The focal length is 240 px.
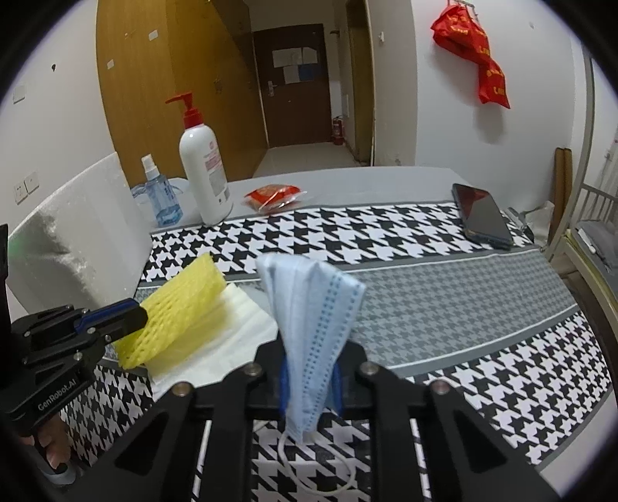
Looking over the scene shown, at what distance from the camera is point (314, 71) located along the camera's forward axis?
2650 mm

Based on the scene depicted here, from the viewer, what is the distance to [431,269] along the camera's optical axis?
0.725 feet

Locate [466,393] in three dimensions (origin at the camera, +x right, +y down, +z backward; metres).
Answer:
(0.114, 0.095, -0.125)

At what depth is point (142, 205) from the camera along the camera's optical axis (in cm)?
45.7

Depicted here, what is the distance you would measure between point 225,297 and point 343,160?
9.362ft

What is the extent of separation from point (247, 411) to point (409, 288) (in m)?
0.185

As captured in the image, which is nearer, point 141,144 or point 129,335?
point 129,335

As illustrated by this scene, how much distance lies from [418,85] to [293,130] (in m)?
2.853

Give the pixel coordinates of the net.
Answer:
[181,309]

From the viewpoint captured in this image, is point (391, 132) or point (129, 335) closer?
point (129, 335)

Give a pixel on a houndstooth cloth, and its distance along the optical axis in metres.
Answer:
[443,290], 0.199 metres

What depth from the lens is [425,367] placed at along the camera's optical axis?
14.8 cm

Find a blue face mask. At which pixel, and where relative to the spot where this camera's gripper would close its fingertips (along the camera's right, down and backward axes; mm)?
(313, 309), offset (0, -19, 41)

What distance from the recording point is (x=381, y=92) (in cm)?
135.1

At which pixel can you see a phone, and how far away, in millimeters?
(482, 214), 268 millimeters

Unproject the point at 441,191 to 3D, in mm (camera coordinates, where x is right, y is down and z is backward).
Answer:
(226, -123, -349)

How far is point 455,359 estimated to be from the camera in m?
0.147

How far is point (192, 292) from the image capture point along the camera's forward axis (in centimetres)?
15.4

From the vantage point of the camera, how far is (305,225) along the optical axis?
301 mm

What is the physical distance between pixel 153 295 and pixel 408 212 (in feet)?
1.035

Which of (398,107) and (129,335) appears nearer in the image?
(129,335)
